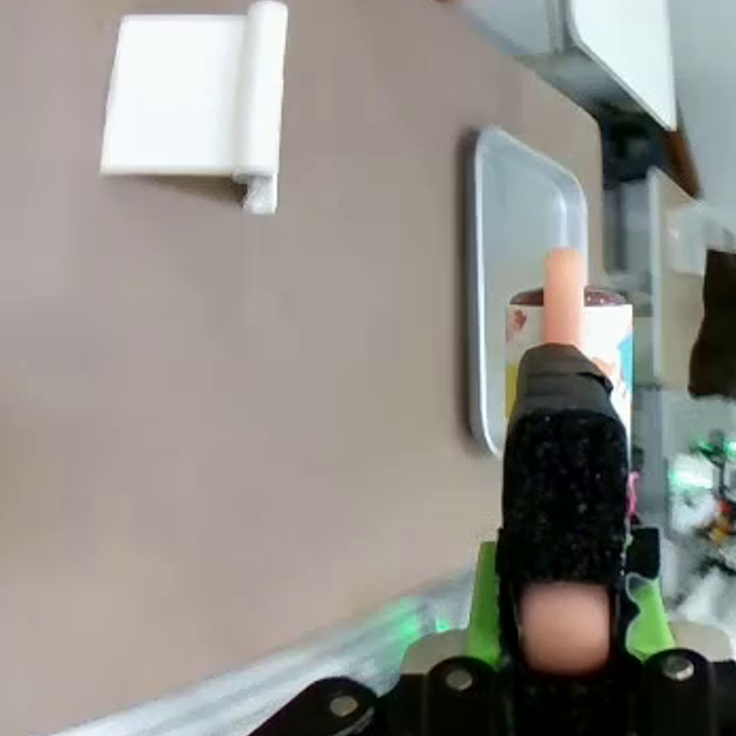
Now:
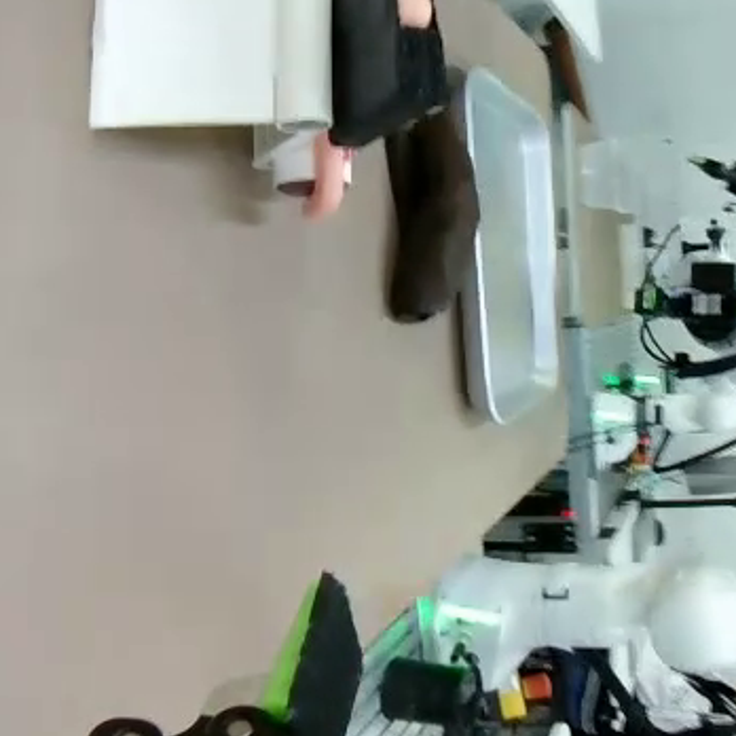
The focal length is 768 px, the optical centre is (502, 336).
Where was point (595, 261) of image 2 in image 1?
[680, 324]
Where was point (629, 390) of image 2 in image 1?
[715, 455]
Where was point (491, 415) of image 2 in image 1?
[487, 445]
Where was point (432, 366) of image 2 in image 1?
[437, 393]
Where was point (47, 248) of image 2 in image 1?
[62, 254]
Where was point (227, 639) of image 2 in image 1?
[184, 578]
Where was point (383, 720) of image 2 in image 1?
hidden
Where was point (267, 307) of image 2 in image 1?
[251, 319]
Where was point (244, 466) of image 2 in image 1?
[216, 442]
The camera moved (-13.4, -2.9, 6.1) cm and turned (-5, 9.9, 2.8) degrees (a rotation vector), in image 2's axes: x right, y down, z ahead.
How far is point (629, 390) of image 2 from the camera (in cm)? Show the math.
Match in image 1: (715, 455)
Lens distortion: too large to triangulate
Depth by eye ~ 246.9 cm
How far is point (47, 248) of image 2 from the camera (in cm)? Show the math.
Match in image 1: (62, 254)
Lens distortion: too large to triangulate
Depth by eye ~ 28.0 cm
